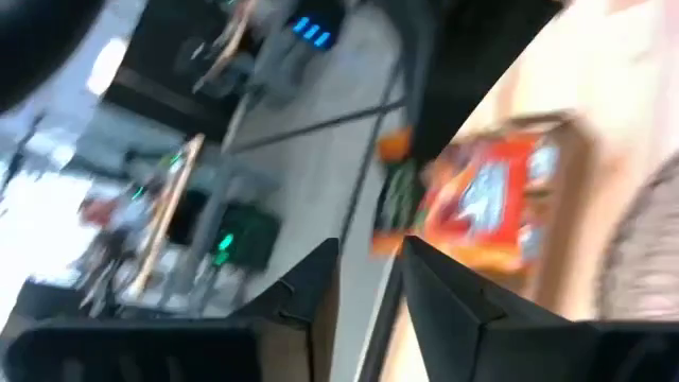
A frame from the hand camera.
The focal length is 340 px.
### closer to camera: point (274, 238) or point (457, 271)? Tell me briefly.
Looks like point (457, 271).

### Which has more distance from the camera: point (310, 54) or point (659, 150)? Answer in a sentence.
That's point (310, 54).

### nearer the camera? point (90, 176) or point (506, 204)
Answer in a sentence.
Point (506, 204) is nearer.

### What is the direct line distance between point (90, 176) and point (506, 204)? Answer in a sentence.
My estimate is 142.0 inches.

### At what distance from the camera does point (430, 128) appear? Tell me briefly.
Around 5.6 inches.

